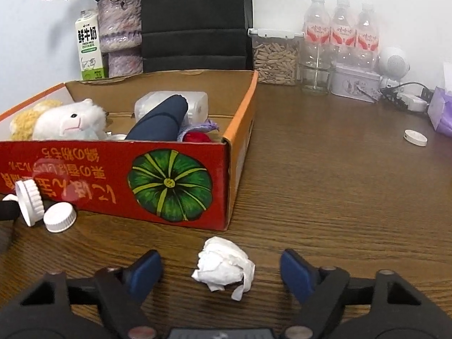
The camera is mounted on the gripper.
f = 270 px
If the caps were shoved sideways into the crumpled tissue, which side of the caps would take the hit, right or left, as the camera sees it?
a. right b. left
a.

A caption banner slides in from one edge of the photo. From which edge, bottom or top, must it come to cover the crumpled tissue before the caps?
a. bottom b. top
a.

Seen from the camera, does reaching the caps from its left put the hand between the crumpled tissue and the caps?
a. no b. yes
a.

